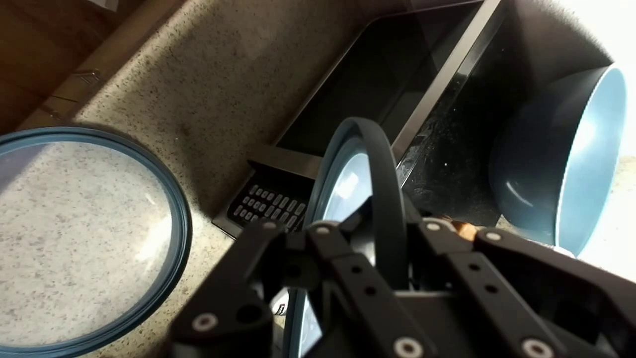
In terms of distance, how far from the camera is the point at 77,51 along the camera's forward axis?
112.8 cm

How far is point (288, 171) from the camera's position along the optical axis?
0.46 meters

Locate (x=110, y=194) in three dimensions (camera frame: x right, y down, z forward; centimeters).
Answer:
(-28.3, 2.0, 49.2)

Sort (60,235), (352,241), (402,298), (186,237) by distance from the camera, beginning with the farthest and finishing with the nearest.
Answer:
(186,237) → (60,235) → (352,241) → (402,298)

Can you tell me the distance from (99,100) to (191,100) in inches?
4.71

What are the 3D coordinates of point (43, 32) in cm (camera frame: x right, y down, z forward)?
(-80.4, -43.0, 106.3)

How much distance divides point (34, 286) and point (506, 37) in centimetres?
73.1

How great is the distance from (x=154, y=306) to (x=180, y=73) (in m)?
0.34

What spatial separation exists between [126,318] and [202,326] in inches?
20.93

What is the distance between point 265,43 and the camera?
0.60 meters

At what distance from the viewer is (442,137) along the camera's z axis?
48.2cm

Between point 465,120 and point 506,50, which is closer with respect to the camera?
point 465,120

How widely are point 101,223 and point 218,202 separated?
16.9 centimetres

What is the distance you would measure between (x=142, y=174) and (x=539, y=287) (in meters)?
0.51

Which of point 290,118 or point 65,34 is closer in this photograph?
point 290,118

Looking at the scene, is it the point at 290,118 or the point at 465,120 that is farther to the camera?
the point at 290,118

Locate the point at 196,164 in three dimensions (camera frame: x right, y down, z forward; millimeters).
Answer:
(-193, -23, 565)

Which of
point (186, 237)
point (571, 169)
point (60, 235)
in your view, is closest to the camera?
point (60, 235)

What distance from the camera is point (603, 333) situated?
0.09m

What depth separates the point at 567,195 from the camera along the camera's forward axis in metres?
0.63

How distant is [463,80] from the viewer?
0.49 m

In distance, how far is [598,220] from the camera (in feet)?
2.01

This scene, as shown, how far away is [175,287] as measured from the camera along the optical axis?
551 mm
